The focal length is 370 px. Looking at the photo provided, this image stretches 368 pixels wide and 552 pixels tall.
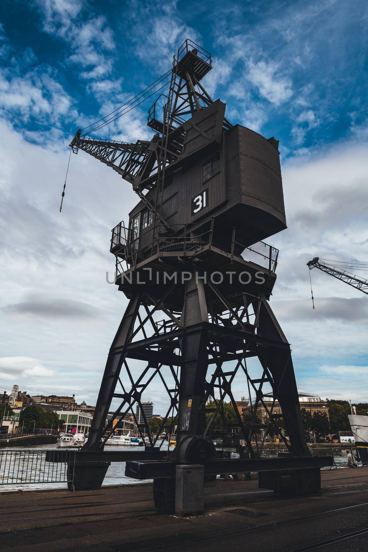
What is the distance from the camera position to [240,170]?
17.1 m

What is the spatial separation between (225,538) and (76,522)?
397cm

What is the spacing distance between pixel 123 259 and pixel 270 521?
1502 centimetres

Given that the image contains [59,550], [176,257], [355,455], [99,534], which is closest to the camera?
[59,550]

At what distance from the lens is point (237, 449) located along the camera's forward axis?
658 inches

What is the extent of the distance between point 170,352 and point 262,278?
664 cm

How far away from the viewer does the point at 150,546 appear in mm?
7617

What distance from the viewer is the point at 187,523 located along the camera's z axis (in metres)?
9.89

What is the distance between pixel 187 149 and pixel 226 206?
475cm

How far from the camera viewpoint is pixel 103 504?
12391 millimetres

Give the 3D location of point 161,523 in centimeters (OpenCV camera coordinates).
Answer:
(-60, 661, 977)

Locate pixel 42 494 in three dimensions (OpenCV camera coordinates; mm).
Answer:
(-5395, 8370, 13984)

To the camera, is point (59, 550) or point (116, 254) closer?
point (59, 550)

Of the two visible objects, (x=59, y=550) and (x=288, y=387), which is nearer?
(x=59, y=550)

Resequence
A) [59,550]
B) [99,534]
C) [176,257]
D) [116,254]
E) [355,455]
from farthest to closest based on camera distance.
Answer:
1. [355,455]
2. [116,254]
3. [176,257]
4. [99,534]
5. [59,550]

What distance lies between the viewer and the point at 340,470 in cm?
2748

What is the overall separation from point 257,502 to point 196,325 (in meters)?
6.76

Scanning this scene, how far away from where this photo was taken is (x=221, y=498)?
13992 millimetres

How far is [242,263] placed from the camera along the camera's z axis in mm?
17547

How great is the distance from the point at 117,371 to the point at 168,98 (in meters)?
16.3

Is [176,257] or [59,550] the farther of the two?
[176,257]

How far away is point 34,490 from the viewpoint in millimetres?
14703

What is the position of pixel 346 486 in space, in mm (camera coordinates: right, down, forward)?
(7904, 10250, 17828)
